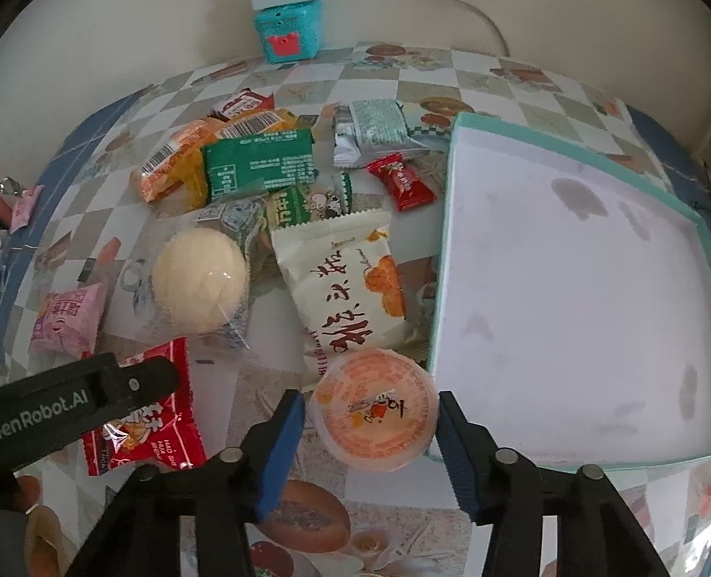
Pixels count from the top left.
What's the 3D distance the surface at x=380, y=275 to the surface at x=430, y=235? 2.3 inches
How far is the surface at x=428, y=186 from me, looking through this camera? 7.9 inches
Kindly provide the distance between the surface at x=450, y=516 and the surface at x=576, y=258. 7.0 inches
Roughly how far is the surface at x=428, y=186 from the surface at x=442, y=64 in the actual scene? 9.6 inches
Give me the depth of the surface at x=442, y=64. 11.8 inches
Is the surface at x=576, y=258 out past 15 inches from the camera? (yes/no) no
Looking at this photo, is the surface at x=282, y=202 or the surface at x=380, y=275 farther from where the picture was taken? the surface at x=282, y=202
